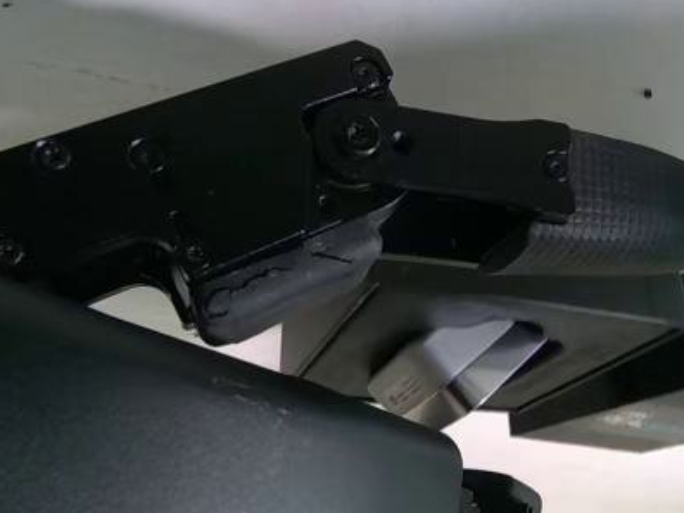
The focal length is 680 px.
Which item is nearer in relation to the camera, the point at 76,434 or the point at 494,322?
the point at 76,434

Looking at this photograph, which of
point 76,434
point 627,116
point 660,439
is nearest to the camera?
point 76,434

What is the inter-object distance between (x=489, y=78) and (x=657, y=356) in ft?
0.456

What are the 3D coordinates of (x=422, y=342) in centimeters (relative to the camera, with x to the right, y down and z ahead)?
(2.0, 2.1, 16.4)

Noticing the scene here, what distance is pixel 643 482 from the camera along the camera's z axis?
71.0 centimetres

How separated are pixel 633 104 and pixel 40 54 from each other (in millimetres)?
127

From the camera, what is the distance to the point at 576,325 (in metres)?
0.168

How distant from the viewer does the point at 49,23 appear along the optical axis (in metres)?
0.134

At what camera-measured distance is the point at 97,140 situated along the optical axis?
0.082 meters

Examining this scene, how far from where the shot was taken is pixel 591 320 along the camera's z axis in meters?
0.165

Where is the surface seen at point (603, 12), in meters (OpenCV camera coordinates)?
(0.051, -0.047, 0.127)

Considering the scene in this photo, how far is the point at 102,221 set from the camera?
0.080 metres

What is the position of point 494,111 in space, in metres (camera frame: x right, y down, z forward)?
(0.035, -0.034, 0.155)

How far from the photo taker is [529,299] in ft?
0.510

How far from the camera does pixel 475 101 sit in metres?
0.152

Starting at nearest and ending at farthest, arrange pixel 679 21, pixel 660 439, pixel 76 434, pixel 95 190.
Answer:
pixel 76 434 → pixel 95 190 → pixel 679 21 → pixel 660 439

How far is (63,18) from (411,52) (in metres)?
0.067

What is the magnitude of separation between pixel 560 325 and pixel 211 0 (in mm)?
110

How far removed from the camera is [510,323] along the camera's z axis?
0.528ft

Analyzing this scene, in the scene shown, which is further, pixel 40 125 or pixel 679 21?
pixel 40 125

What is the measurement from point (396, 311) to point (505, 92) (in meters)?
0.055

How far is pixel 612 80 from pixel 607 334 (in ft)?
0.220

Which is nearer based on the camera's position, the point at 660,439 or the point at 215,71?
the point at 215,71
